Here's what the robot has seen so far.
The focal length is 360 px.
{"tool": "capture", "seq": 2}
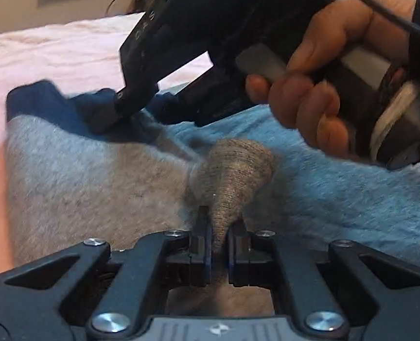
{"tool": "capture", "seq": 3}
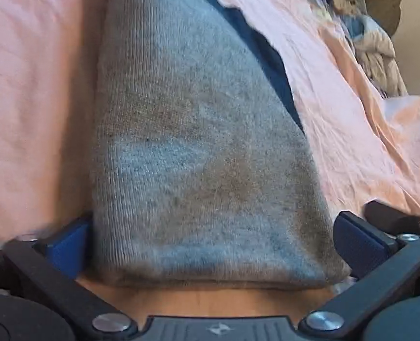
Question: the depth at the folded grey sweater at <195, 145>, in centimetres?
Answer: 19.0 cm

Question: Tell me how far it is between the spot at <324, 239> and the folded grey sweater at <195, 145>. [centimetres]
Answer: 13.3 cm

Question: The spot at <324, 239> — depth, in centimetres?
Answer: 26.0 cm

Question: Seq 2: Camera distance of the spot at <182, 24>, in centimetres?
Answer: 18.3 cm

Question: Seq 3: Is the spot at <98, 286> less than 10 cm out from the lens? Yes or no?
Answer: no

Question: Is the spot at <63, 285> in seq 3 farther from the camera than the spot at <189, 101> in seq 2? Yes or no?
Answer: no

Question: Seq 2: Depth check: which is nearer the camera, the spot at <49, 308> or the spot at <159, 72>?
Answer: the spot at <49, 308>

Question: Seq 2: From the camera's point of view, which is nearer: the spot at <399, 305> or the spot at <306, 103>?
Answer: the spot at <399, 305>

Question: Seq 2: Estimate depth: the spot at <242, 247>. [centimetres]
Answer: 10.7 cm

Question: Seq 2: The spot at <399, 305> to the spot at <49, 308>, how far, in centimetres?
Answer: 7.0 cm

